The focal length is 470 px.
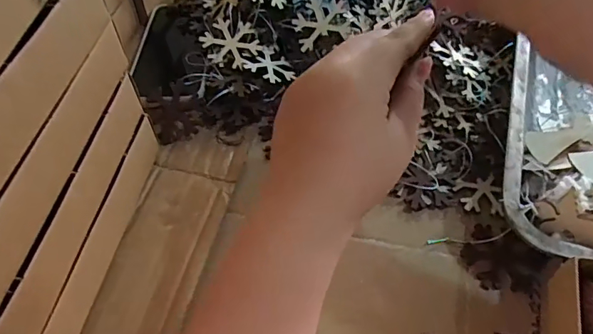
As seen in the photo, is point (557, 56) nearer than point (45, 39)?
Yes

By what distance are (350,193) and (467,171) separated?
0.20m

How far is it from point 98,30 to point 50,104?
0.07 m

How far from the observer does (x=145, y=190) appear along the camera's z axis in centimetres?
38.1

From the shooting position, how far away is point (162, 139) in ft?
1.37

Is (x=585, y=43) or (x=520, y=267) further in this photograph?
(x=520, y=267)

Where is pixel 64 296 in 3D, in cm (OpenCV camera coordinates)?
(-14.2, 7.9, 28.8)

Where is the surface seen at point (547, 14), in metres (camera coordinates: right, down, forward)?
(0.107, -0.065, 0.201)

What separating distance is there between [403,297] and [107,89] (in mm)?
255

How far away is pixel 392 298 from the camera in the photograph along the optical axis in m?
0.34

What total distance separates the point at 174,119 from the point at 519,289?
0.31 metres

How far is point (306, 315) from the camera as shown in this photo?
252mm

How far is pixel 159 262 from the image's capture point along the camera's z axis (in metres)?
0.35

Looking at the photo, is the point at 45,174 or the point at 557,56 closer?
the point at 557,56

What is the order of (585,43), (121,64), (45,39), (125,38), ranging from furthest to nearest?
(125,38), (121,64), (45,39), (585,43)

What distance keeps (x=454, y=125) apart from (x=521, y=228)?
13.6 centimetres

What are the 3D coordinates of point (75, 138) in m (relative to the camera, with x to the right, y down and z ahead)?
(-0.135, -0.018, 0.286)

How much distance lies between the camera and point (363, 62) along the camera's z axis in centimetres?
24.2

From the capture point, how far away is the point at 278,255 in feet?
0.80

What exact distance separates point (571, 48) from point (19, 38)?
0.842ft

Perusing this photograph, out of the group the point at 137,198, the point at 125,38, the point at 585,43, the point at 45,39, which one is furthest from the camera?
the point at 125,38

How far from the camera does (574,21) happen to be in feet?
0.65

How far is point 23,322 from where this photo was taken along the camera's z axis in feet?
0.83
